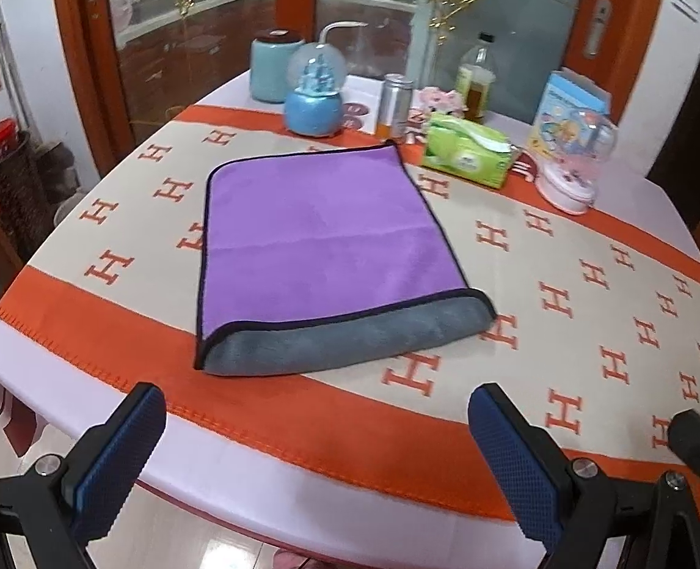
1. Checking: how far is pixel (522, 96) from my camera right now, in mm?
The z-distance from the camera to pixel (522, 96) is 782 millimetres.
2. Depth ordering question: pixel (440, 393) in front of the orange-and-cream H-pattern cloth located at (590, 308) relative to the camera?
yes
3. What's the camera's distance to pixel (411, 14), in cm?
Along the camera's viewing axis, pixel (411, 14) is 69.9 centimetres out.
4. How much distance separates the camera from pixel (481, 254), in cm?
The z-distance from the camera to pixel (481, 254) is 45.2 centimetres.
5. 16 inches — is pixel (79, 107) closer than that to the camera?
no
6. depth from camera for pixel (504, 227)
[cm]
From the viewpoint of this photo, pixel (504, 227) is 49.4 centimetres away.
